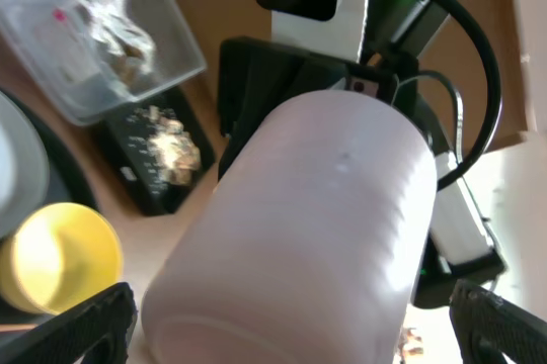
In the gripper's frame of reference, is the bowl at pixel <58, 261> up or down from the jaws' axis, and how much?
Down: 17.4 centimetres

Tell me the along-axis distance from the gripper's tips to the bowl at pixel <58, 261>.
22.5 centimetres

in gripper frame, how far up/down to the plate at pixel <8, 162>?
Down: 6.4 centimetres

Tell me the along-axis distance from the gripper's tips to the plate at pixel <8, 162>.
25.8 centimetres

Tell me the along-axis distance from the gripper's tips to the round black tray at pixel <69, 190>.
29.8 centimetres

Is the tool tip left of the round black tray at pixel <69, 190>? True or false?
False

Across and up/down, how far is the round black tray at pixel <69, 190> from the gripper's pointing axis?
Left: 28.7 centimetres, down: 12.0 centimetres

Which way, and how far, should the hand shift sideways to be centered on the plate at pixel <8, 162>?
Left: 31.3 centimetres

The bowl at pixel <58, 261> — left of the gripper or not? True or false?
True

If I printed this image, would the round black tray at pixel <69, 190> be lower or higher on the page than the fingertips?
Higher

